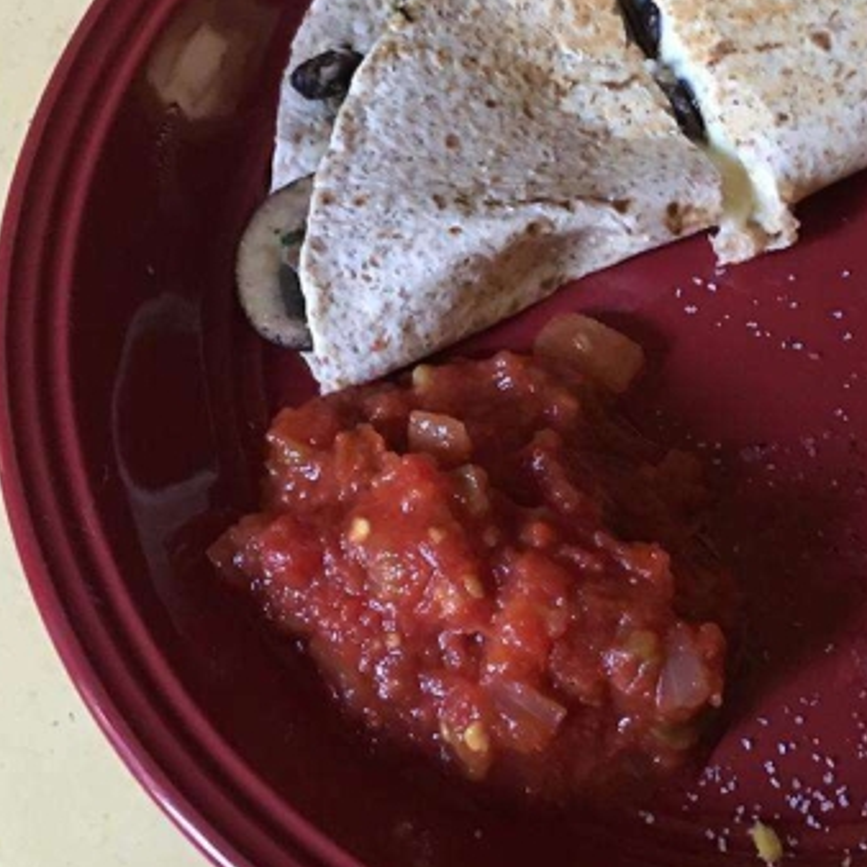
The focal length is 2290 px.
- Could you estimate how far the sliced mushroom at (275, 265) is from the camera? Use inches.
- 15.8 in.
